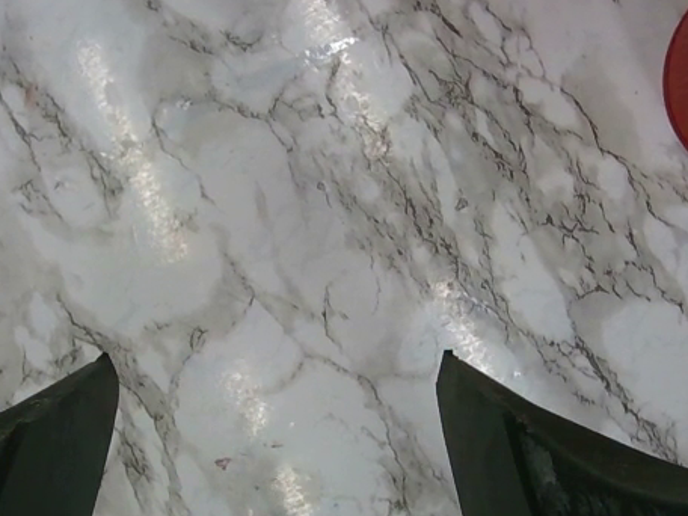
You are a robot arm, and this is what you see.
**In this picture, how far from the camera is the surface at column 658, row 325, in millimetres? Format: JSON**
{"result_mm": 300}

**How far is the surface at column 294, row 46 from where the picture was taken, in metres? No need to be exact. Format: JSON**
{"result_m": 0.30}

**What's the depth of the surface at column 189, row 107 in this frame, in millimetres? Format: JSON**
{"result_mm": 303}

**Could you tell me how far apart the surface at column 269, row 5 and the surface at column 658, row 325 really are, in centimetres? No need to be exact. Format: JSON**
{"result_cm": 25}

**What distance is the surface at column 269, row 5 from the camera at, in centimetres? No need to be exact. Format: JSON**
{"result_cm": 30}

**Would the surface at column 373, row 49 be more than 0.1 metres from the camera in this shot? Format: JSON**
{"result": true}

